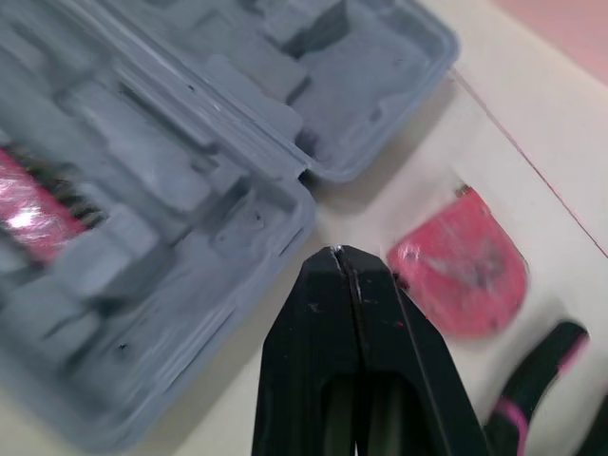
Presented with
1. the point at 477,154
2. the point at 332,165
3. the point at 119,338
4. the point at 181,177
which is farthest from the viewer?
the point at 477,154

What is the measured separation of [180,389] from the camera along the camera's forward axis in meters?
0.135

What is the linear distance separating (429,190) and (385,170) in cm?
2.7

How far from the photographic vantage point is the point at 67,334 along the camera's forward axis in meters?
0.128

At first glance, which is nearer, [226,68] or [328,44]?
[226,68]

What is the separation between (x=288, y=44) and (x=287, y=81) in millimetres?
21

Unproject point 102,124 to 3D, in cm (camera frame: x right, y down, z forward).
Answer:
(-8.4, -4.3, 15.1)

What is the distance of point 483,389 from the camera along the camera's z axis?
17.0cm

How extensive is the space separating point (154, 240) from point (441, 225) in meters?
0.128

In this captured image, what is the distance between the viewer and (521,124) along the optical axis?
0.226 metres

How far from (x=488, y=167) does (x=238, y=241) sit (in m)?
0.147

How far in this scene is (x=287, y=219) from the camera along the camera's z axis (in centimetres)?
16.2

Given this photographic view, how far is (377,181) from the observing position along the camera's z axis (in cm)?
19.0

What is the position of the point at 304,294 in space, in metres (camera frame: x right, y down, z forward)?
(0.000, 0.012, 0.071)

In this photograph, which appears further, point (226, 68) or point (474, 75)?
point (474, 75)

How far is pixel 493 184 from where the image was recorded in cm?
20.7

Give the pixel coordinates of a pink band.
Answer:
[513,412]

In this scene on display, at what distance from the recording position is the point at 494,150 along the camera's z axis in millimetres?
215
